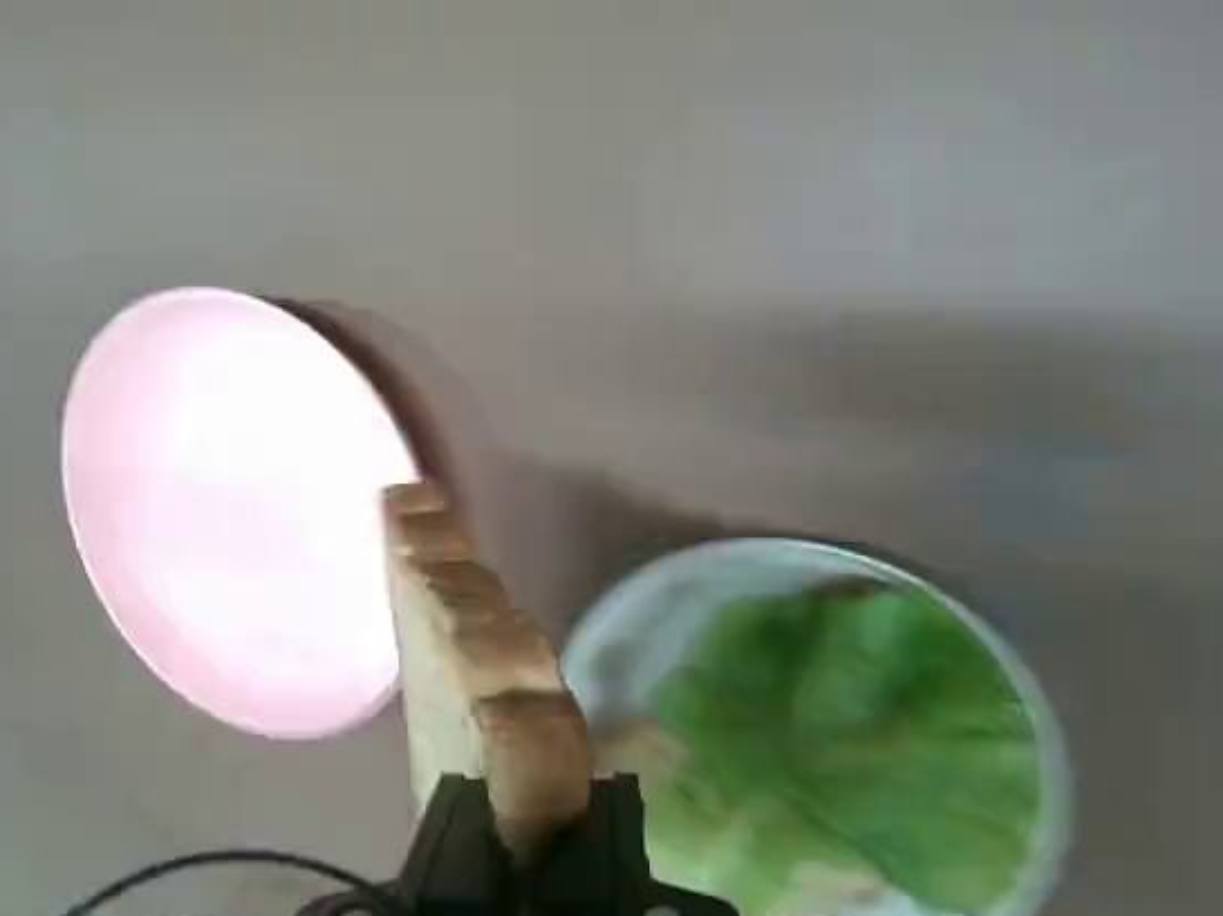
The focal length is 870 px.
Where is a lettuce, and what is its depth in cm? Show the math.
Position in the image: (852, 733)
Opposite edges: (681, 751), (1033, 748)
Size in the image = sqrt((1033 - 681)^2 + (751 - 748)^2) = 352 px
True size ≈ 11.5 cm
Distance = focal length * true size / size in the image = 870 * 11.5 / 352 = 28.4 cm
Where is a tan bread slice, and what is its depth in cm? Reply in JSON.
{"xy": [529, 749], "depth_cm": 12.5}
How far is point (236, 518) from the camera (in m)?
0.402
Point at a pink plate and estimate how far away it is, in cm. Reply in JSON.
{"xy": [231, 453], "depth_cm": 39.3}
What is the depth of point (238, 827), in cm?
47.3
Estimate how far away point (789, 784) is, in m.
0.292
